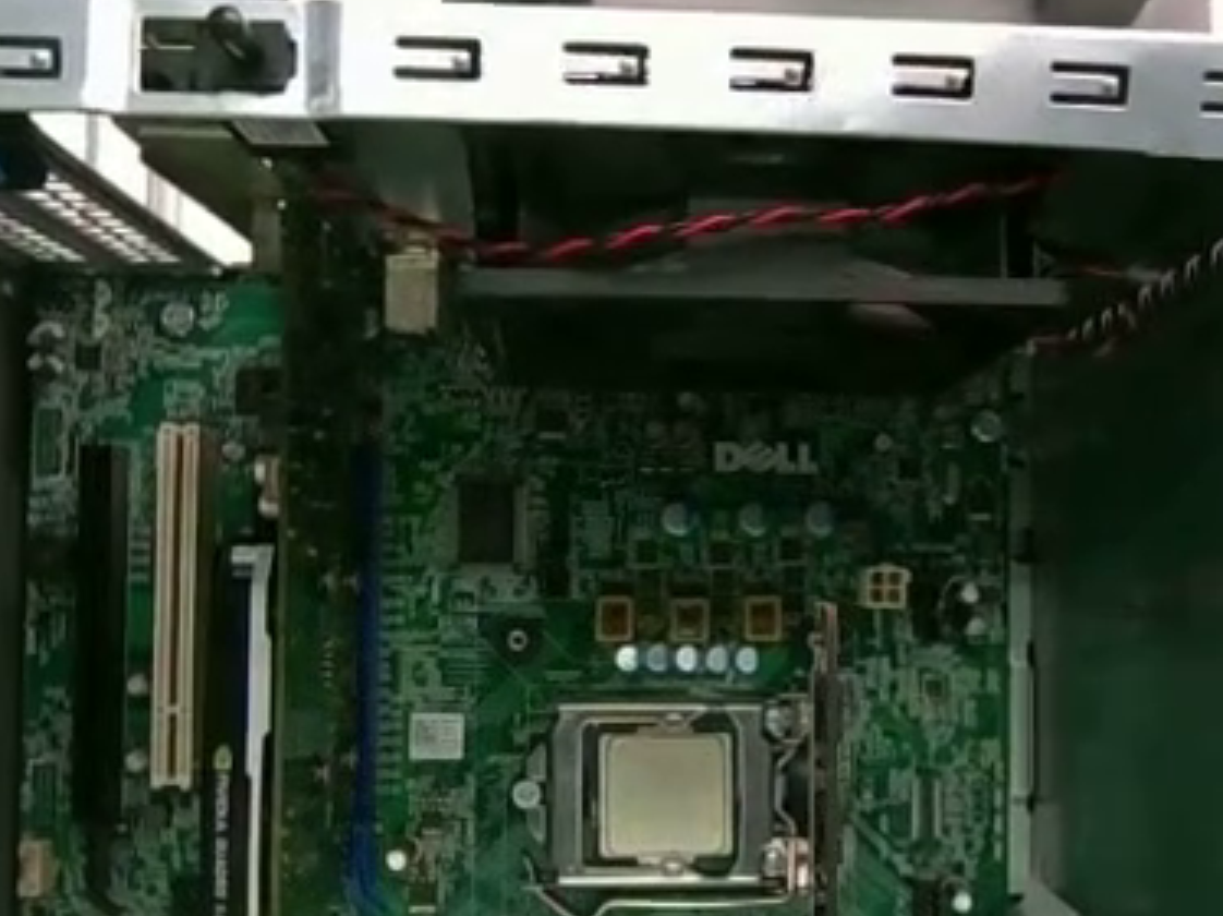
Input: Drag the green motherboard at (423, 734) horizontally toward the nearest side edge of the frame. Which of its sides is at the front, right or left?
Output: Left
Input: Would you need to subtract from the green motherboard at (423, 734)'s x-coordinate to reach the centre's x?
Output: No
